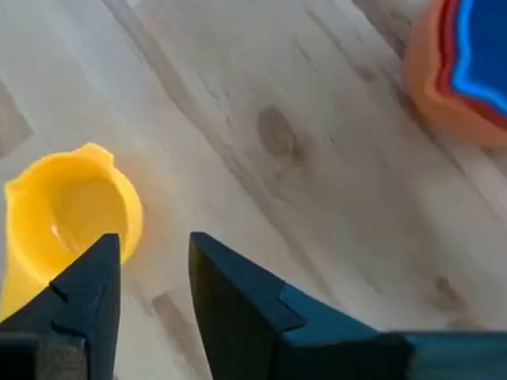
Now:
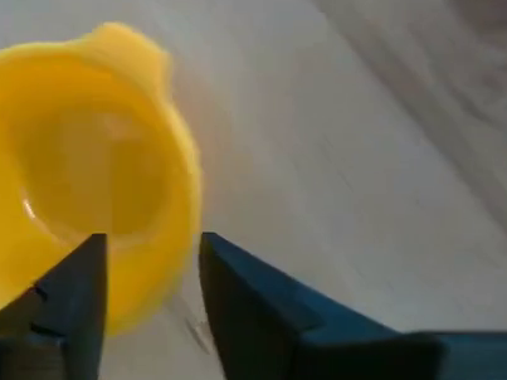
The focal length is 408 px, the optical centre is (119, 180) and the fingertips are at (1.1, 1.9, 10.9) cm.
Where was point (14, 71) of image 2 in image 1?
[49, 166]
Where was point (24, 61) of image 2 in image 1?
[54, 161]
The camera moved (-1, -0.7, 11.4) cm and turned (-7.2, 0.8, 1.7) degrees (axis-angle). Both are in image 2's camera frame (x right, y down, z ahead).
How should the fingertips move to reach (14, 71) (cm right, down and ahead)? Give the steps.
In image 1: (49, 166)
Lens distortion: small
Without the rotation = (49, 166) rotated by (7.2, -0.8, -1.7) degrees = (41, 116)
Disparity in y = 116 - 71 = 45 px
Pixels from centre = 116 - 180 = -64 px
Depth = (focal length * move down - pixels from centre * move ahead) / disparity = (408 * (-0.7) - (-64) * 11.4) / 45 = (-285.6 - (-729.6)) / 45 = 444 / 45 = 9.9 cm
Right of the camera = (x - centre x) * depth / focal length = (14 - 119) * 9.9 / 408 = -2.5 cm
Down from the camera = (y - centre y) * depth / focal length = (71 - 180) * 9.9 / 408 = -2.6 cm
From the fingertips = (right, down, depth) - fingertips = (-2.5, -2.6, 9.9) - (1.1, 1.9, 10.9) = (-3.6, -4.5, -1.0) cm
Is that point where the fingertips would close? no
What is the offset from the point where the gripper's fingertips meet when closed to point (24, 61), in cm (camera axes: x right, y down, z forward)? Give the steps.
In image 1: (54, 161)
Lens distortion: small
Without the rotation = (54, 161) rotated by (7.2, -0.8, -1.7) degrees = (46, 111)
Disparity in y = 111 - 61 = 50 px
Pixels from centre = 111 - 180 = -69 px
Depth = (focal length * move down - pixels from centre * move ahead) / disparity = (408 * (-0.7) - (-69) * 11.4) / 50 = (-285.6 - (-786.6)) / 50 = 501 / 50 = 10.0 cm
Right of the camera = (x - centre x) * depth / focal length = (24 - 119) * 10.0 / 408 = -2.3 cm
Down from the camera = (y - centre y) * depth / focal length = (61 - 180) * 10.0 / 408 = -2.9 cm
From the fingertips = (right, down, depth) - fingertips = (-2.3, -2.9, 10.0) - (1.1, 1.9, 10.9) = (-3.4, -4.8, -0.9) cm
Is that point where the fingertips would close? no
